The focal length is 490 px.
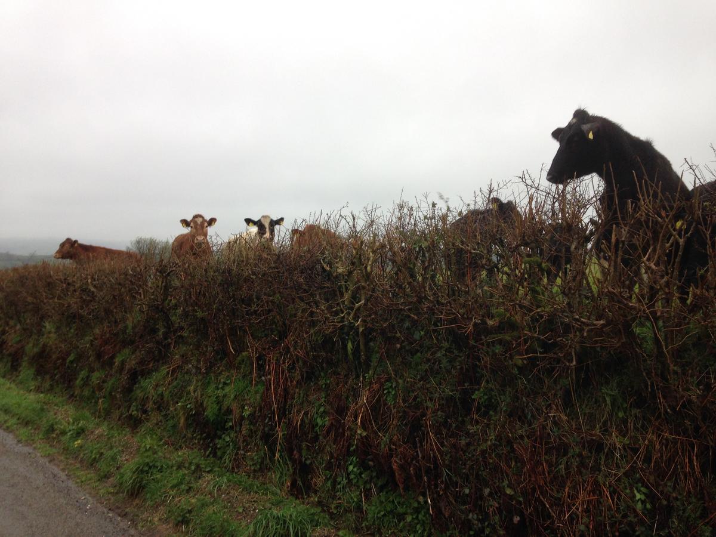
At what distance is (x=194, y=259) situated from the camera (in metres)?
7.60

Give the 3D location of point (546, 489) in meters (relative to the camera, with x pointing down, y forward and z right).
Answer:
(1.63, 3.62, 1.39)

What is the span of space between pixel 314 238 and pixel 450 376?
2.58m

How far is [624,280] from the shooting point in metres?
3.63

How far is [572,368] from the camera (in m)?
3.85

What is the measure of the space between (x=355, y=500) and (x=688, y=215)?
3.72 metres

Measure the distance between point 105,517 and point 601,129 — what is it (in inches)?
300

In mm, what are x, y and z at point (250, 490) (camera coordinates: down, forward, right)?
(2369, 5238, -1142)

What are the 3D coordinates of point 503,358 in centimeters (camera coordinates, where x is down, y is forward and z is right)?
(76, 416, 123)

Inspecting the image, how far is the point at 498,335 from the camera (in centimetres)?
423

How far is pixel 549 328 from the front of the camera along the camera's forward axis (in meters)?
4.03

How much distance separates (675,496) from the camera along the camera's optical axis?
3.25m

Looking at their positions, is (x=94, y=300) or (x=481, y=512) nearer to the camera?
(x=481, y=512)

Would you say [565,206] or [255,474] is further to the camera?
[255,474]

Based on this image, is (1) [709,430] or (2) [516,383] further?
(2) [516,383]

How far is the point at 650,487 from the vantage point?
3.38 metres

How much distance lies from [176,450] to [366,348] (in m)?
2.99

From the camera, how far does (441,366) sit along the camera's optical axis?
15.0 ft

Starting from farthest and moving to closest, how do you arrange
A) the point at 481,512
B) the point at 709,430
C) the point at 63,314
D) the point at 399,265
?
the point at 63,314
the point at 399,265
the point at 481,512
the point at 709,430

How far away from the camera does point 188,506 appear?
195 inches

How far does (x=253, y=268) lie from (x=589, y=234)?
4.09 metres

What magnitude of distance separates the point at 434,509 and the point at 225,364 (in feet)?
12.0

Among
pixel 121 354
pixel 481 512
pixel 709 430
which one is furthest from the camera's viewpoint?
pixel 121 354
